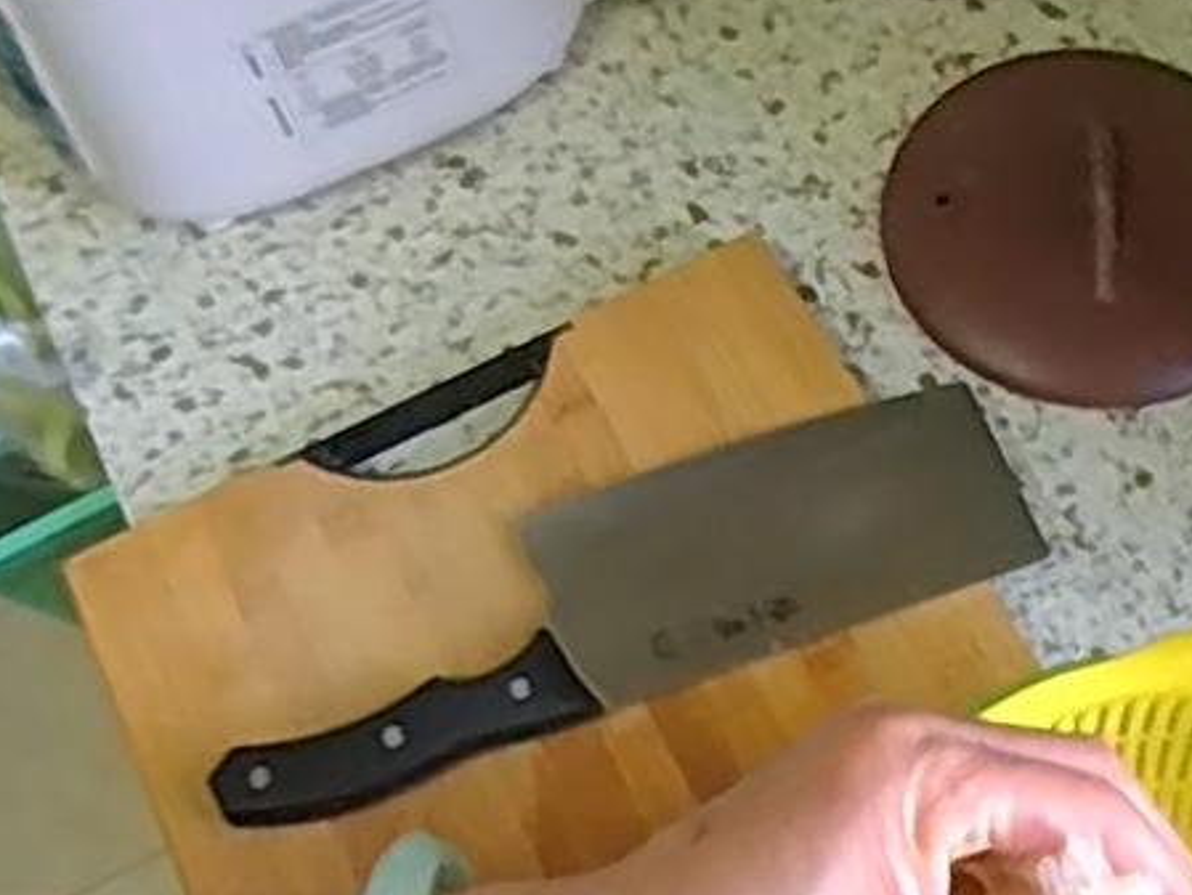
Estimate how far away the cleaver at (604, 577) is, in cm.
59.6
